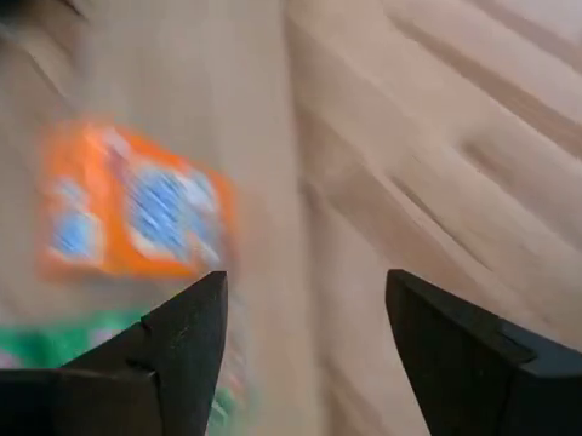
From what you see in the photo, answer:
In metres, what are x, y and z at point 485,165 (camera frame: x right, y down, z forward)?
(0.136, -0.037, 0.280)

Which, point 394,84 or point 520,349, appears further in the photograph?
point 394,84

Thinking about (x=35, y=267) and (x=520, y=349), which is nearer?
(x=520, y=349)

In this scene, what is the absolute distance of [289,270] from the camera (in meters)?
0.269

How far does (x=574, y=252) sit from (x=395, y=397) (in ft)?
0.493

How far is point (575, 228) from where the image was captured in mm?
257

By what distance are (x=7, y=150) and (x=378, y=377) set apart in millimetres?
485

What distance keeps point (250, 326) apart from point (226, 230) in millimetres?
71

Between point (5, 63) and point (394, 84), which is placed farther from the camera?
point (5, 63)

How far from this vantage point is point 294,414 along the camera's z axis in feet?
0.829

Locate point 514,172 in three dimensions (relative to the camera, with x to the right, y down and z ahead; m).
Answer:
(0.152, -0.031, 0.273)

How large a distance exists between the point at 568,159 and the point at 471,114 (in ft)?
0.223

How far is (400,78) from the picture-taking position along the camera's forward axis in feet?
1.018

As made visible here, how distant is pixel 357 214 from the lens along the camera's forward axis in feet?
1.001

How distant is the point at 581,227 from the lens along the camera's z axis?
0.839ft

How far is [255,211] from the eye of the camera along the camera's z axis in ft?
0.933

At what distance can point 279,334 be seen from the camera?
0.866ft

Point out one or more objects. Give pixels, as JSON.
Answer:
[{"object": "green box", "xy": [61, 339]}, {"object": "orange cereal box", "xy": [137, 202]}]
